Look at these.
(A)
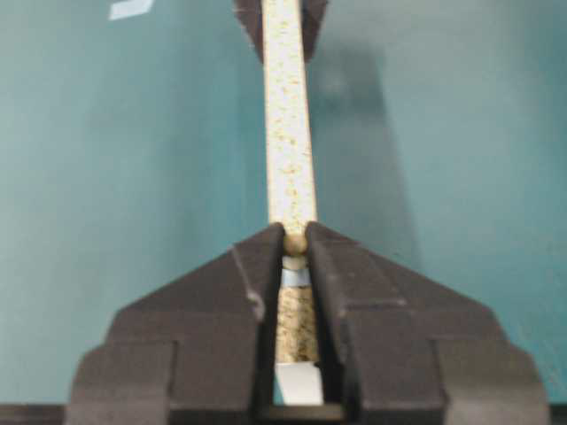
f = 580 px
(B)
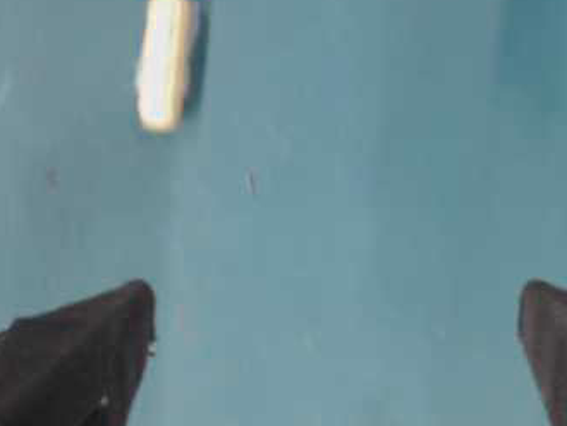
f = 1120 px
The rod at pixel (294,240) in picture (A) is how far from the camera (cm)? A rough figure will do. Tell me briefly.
I'd say 16 centimetres.
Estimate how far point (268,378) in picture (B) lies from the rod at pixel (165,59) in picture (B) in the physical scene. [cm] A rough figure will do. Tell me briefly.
Around 7 centimetres, point to point.
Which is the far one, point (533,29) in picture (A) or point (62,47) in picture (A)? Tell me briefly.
point (62,47) in picture (A)
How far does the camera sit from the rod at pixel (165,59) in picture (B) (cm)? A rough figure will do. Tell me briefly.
Estimated at 22 centimetres.
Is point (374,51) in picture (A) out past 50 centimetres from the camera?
no
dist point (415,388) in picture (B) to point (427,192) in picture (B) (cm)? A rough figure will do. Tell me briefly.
It comes to 4 centimetres.
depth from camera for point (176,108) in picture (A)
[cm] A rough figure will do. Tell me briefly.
The camera is 29 centimetres from point (176,108) in picture (A).
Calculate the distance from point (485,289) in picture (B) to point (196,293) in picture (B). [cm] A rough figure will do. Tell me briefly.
They're about 6 centimetres apart.
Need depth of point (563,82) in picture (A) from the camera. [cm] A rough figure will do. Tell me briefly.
Maybe 26 centimetres.
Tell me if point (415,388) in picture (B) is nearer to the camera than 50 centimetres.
yes
